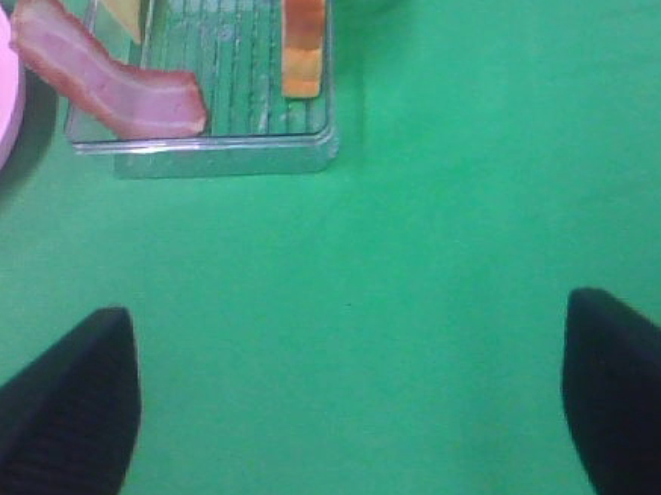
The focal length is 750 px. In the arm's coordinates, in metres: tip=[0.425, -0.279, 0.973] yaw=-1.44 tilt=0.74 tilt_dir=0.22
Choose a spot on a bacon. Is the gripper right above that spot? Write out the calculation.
Bacon: pixel (138, 102)
Where the gripper would land: (369, 414)
Error right in the picture ~ -0.120 m
Error up in the picture ~ 0.158 m
Picture right, in the arm's axes = (cos(yaw), sin(yaw)) = (cos(-1.44), sin(-1.44)) = (0.130, -0.991)
Picture up, in the arm's axes = (-sin(yaw), cos(yaw)) = (0.991, 0.130)
Move = error right * picture right + error up * picture up = -0.120 * (0.130, -0.991) + 0.158 * (0.991, 0.130) = (0.141, 0.139) m
Target = tip + move = (0.425, -0.279) + (0.141, 0.139) = (0.566, -0.140) m
Length of the move = sqrt(0.141**2 + 0.139**2) = 0.198 m
Lined up (within 0.02 m)? 0.198 >= 0.02, so no
